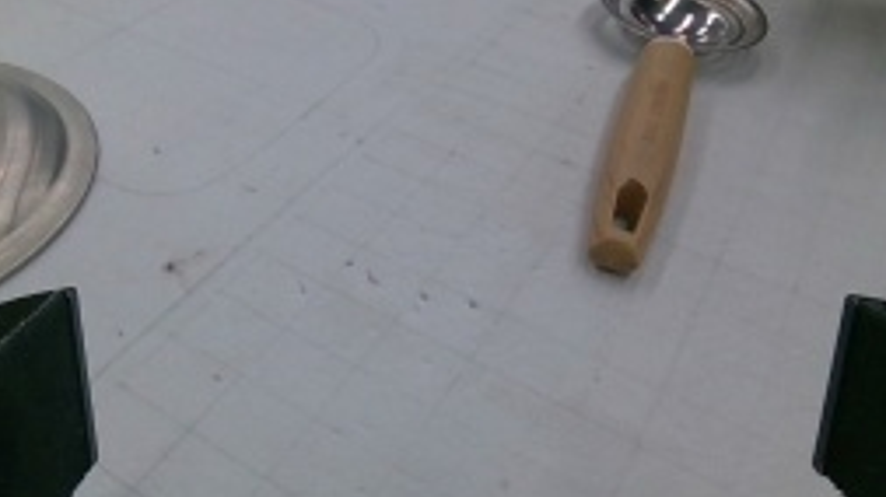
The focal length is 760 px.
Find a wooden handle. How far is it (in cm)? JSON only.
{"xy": [642, 134], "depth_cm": 26.6}
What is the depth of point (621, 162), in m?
0.255
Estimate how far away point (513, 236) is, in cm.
24.6
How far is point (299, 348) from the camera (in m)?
0.207
